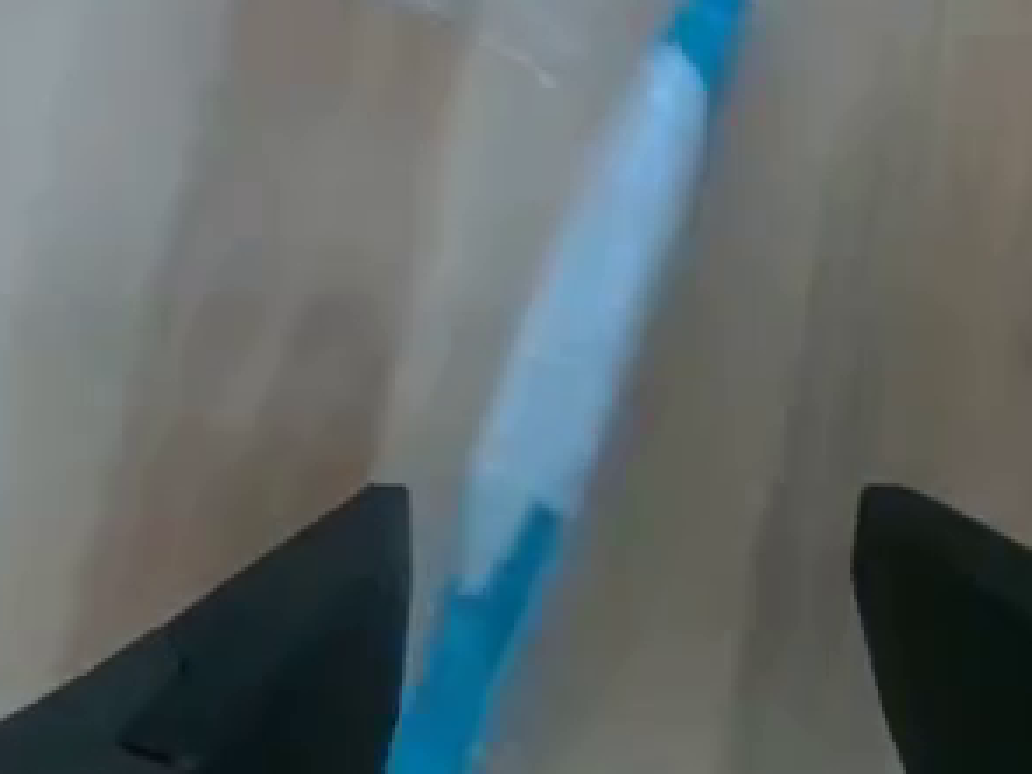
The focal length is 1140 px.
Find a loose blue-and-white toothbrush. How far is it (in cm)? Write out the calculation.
Position in the image: (550, 436)
Opposite edges: (481, 433), (593, 473)
Apparent span = √((593 - 481)² + (473 - 433)²) = 119 px
Actual span ≈ 1.2 cm
Depth = focal length · actual span / apparent span = 1140 · 1.2 / 119 = 11.5 cm
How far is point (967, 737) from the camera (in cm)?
8.4
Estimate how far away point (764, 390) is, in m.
0.119
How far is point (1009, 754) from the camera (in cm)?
7.8
